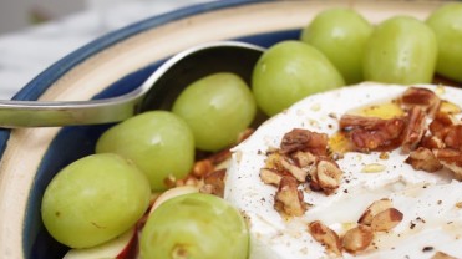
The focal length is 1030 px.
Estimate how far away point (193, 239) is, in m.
0.21
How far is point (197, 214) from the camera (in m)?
0.21
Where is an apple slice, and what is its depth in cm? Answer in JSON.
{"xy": [91, 254], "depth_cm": 23.5}
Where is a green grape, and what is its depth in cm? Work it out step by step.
Location: (95, 201)
Endpoints: (44, 223), (145, 177)
Size in pixels = √((145 − 44)² + (223 − 177)²) = 111 px
True size ≈ 2.5 cm
Distance from the camera = focal length × true size ÷ size in pixels = 1030 × 2.5 ÷ 111 = 23.2 cm
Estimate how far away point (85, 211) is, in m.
0.23
